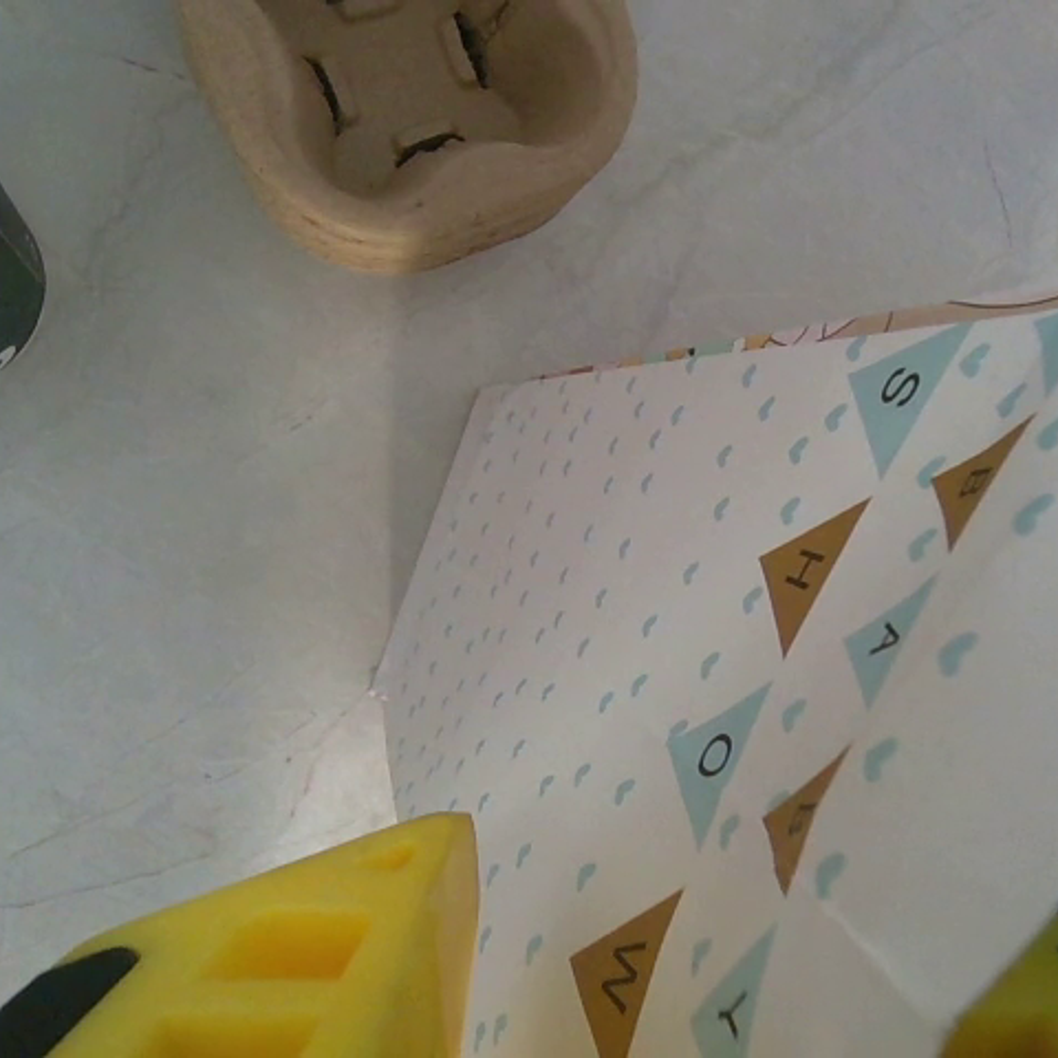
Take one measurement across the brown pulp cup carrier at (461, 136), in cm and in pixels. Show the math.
True size ~ 9.6 cm
Edge pixels: (230, 136), (620, 136)
Size in the image = 620 - 230 = 390 px
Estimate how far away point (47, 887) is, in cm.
26.4
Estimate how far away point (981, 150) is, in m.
0.360
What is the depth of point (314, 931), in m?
0.070
